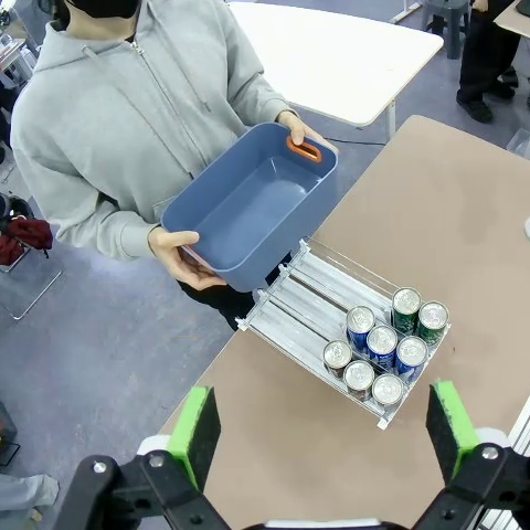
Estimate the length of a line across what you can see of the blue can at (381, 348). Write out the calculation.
True span ≈ 4.6 cm
Edge pixels: (368, 348), (395, 348)
Span in pixels = 395 - 368 = 27 px
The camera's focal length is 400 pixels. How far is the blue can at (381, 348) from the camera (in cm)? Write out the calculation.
Depth = focal length * true span / span in pixels = 400 * 4.6 / 27 = 68.1 cm
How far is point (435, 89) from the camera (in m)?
2.448
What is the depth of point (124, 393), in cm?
172.7
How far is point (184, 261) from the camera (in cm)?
65.0
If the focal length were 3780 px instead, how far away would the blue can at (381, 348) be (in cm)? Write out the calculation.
Depth = focal length * true span / span in pixels = 3780 * 4.6 / 27 = 644.0 cm
